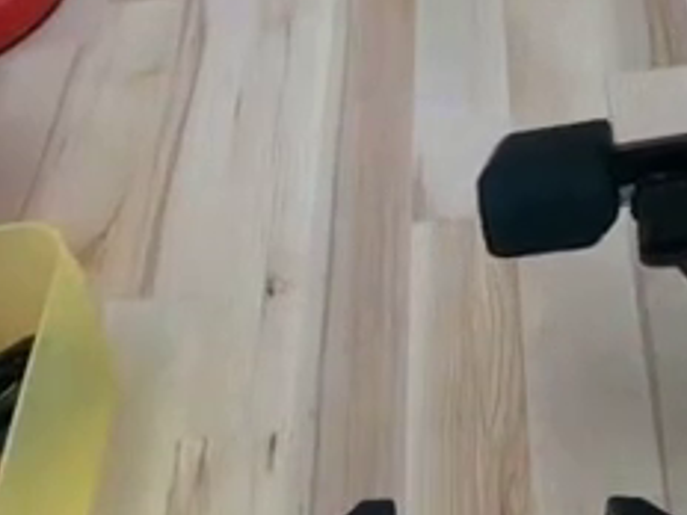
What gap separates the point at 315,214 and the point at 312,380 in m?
0.087

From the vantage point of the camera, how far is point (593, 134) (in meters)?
0.279

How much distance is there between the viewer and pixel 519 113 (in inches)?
17.43

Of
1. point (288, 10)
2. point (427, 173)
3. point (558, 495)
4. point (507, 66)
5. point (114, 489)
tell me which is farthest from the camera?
point (288, 10)

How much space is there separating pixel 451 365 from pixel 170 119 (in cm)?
21.1

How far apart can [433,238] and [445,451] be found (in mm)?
103

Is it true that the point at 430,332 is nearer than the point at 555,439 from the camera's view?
No

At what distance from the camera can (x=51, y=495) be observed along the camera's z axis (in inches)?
12.68

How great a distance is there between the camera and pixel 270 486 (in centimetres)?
34.3

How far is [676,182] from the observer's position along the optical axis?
0.267 metres

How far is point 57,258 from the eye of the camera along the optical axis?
34.6 centimetres

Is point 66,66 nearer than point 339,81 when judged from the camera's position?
No

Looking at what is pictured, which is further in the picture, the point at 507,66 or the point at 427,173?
the point at 507,66

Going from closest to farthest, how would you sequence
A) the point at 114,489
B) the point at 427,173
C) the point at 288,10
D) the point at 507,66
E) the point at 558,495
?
the point at 558,495 → the point at 114,489 → the point at 427,173 → the point at 507,66 → the point at 288,10

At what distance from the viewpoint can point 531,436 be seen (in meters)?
0.333

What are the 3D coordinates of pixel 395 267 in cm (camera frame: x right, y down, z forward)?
(2.2, 0.5, 39.8)

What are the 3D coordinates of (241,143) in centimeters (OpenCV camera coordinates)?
(-4.7, -5.3, 46.9)

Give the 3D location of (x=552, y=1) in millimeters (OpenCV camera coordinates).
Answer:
(105, -127, 490)

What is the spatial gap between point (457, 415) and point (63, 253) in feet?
0.495

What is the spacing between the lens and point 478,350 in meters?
0.362

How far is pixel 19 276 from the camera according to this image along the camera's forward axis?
1.213 feet

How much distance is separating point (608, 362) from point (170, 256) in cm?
19.6

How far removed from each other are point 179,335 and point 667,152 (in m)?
0.212
